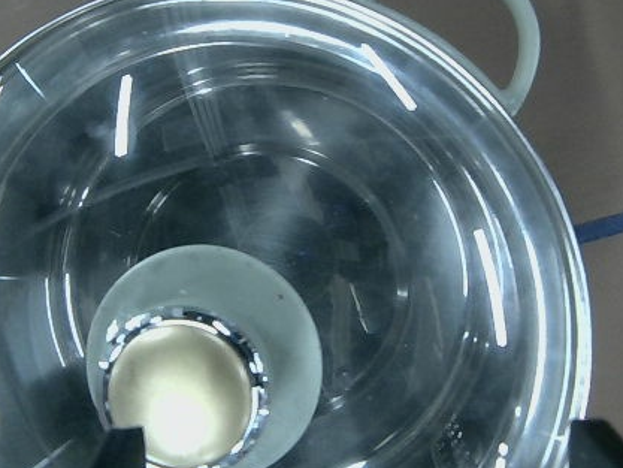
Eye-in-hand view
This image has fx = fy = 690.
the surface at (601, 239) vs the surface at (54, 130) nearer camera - the surface at (54, 130)
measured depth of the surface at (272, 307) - 200 millimetres
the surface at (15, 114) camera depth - 250 millimetres
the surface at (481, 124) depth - 225 millimetres
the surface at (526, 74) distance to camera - 231 millimetres
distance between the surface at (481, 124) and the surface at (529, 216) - 34 millimetres
